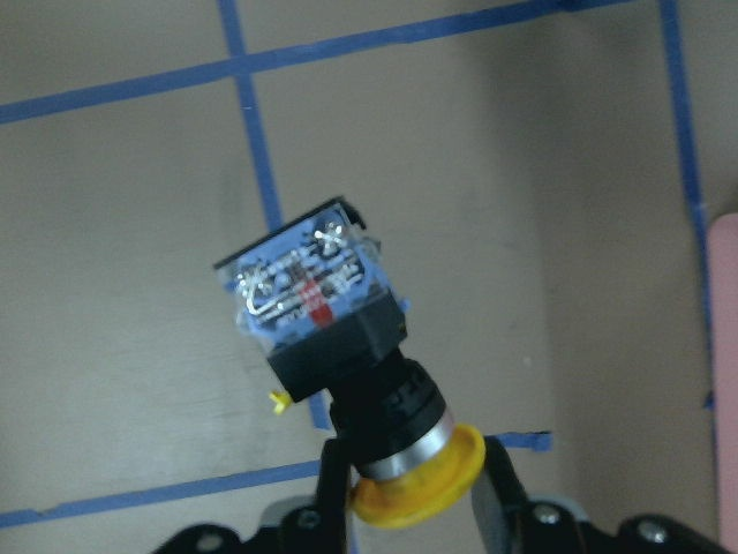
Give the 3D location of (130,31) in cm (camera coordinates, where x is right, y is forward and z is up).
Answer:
(-13.2, 29.3, 13.6)

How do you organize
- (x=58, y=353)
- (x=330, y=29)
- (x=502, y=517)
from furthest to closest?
(x=58, y=353) > (x=330, y=29) > (x=502, y=517)

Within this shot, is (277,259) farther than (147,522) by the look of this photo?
No

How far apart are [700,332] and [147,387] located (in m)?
0.330

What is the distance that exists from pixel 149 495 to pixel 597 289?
299 mm

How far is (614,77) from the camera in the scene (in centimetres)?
29.6

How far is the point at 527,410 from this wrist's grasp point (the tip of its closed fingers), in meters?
0.182

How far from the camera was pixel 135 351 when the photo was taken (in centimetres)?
31.8

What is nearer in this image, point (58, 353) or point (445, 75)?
point (445, 75)

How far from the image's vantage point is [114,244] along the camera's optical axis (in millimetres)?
309

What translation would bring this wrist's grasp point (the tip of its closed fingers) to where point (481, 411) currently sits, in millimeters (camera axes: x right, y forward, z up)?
(55, 162, -22)

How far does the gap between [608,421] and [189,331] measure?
0.841 ft

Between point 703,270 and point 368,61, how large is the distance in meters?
0.226

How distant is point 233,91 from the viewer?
298 millimetres

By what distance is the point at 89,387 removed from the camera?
1.053ft

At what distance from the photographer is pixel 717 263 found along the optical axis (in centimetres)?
29.9

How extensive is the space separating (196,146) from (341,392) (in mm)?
215

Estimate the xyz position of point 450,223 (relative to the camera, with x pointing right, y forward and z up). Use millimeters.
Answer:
(46, 307, 32)

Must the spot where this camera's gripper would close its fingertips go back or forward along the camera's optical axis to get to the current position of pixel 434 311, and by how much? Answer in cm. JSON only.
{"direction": "forward", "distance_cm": 15.3}

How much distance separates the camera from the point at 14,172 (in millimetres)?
304

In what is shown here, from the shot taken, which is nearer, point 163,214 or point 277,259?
point 277,259

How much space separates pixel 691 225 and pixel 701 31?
106mm

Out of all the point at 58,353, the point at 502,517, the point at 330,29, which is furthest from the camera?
the point at 58,353

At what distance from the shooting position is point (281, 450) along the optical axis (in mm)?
326

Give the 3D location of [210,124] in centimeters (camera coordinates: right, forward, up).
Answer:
(-9.0, 30.0, 8.7)

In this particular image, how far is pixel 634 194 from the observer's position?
11.97 inches

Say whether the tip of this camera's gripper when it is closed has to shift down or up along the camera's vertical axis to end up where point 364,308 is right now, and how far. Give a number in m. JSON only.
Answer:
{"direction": "up", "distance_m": 0.051}
